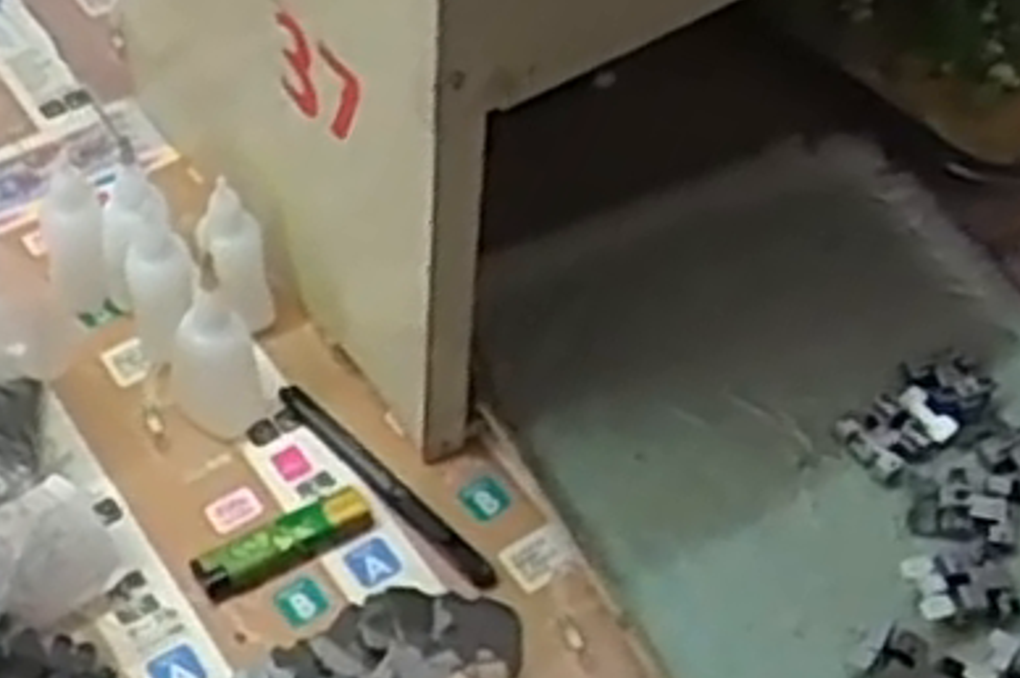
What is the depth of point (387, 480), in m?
0.698
